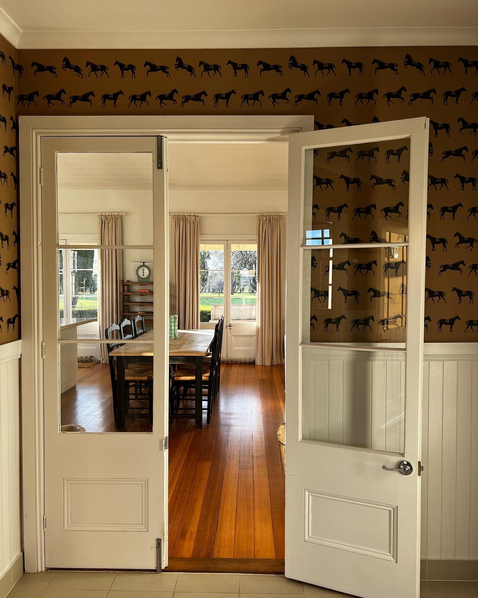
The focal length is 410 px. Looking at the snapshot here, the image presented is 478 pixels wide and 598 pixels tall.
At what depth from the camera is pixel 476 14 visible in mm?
2053

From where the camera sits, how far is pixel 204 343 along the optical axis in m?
4.89

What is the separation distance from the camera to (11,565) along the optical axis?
86.5 inches

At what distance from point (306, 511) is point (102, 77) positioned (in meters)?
2.57

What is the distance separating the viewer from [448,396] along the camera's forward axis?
2.29m

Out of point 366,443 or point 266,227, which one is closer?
point 366,443

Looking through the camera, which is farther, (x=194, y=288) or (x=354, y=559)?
(x=194, y=288)

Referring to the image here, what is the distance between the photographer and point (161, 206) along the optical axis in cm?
225

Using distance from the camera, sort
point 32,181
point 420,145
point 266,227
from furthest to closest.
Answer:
point 266,227, point 32,181, point 420,145

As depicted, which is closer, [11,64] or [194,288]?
[11,64]

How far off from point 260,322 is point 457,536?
18.4 feet

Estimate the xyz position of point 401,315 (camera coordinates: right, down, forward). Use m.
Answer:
(0.78, 0.08, 1.98)

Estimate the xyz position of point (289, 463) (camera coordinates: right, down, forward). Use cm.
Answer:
(27, 87, 218)

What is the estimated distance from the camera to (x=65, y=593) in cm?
213

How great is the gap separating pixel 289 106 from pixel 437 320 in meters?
1.41

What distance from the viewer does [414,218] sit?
191 centimetres

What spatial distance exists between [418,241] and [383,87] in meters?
0.91

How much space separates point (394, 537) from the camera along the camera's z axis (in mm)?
1996

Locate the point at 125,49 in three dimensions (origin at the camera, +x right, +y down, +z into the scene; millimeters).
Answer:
(-618, -1355, 2240)

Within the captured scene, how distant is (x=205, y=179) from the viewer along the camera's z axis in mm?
6926

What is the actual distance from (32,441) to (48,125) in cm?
173

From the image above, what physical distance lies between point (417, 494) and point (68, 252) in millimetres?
2166

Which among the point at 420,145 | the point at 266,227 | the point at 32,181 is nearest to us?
the point at 420,145
